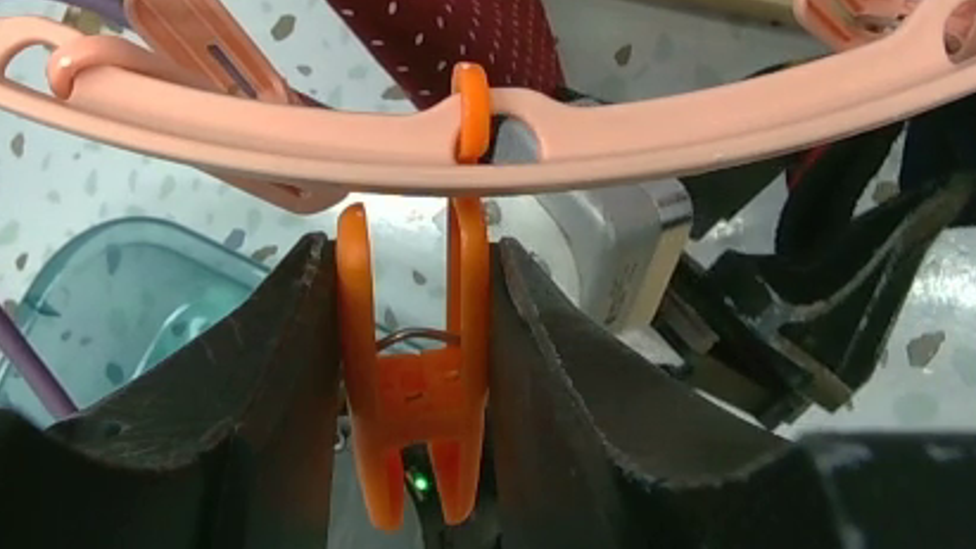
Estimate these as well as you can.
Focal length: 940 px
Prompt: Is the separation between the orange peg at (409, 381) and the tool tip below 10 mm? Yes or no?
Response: no

